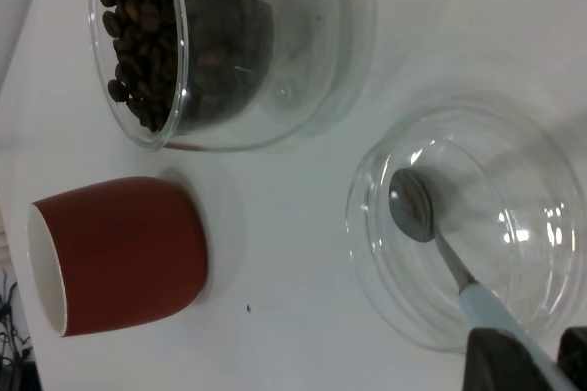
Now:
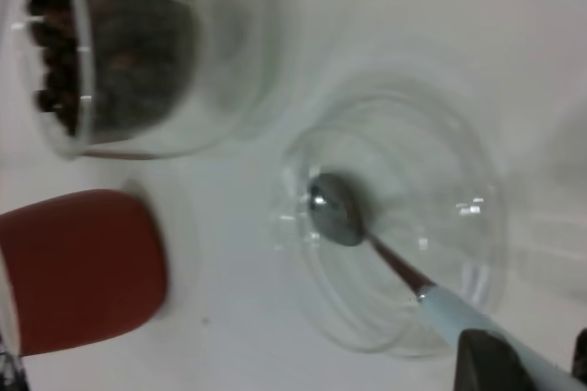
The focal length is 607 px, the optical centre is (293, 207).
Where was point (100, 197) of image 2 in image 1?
[144, 185]
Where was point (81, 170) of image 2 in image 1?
[114, 156]
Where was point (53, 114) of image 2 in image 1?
[127, 103]
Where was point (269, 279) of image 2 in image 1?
[321, 272]
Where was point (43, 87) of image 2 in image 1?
[118, 77]
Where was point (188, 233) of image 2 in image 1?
[233, 223]
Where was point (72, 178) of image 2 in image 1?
[103, 164]
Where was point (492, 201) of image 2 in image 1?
[573, 206]
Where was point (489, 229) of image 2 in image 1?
[569, 234]
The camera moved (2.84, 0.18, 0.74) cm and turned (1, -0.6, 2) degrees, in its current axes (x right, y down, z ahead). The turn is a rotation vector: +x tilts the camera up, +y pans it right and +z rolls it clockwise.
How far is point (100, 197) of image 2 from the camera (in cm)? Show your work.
Same point in image 1: (144, 185)
Lens distortion: small
Without the rotation = (144, 185) rotated by (-1, 0.6, -2) degrees = (150, 201)
Parallax in x = 150 - 100 = 50 px
Pixels from centre = 150 - 293 = -143 px
Depth = (focal length · move right - pixels from centre · move ahead) / parallax = (607 · 2.84 - (-143) · 0.74) / 50 = (1723.88 - (-105.82)) / 50 = 1829.7 / 50 = 36.6 cm
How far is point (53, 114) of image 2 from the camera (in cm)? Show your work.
Same point in image 1: (127, 103)
Lens distortion: small
Without the rotation = (127, 103) rotated by (-1, 0.6, -2) degrees = (131, 120)
Parallax in x = 131 - 53 = 78 px
Pixels from centre = 131 - 293 = -162 px
Depth = (focal length · move right - pixels from centre · move ahead) / parallax = (607 · 2.84 - (-162) · 0.74) / 78 = (1723.88 - (-119.88)) / 78 = 1843.76 / 78 = 23.6 cm
